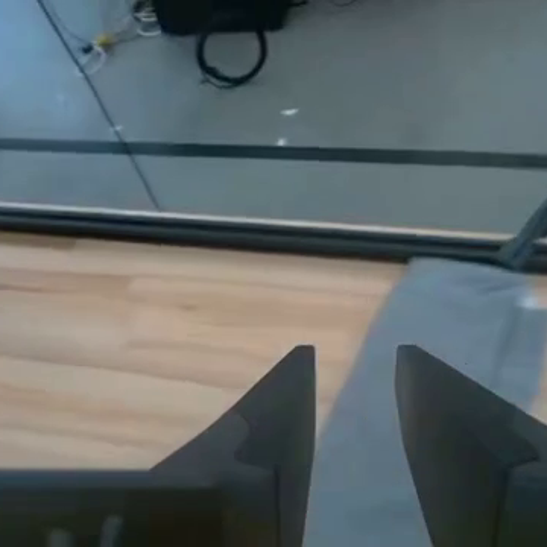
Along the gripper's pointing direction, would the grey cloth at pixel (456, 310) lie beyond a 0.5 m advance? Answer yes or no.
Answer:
No.
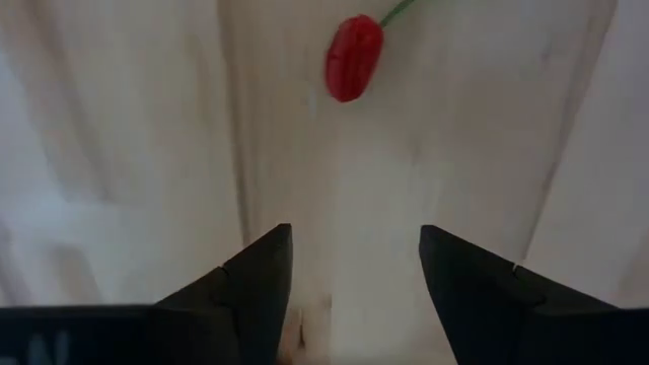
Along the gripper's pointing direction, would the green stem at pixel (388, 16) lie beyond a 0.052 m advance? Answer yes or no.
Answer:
No.
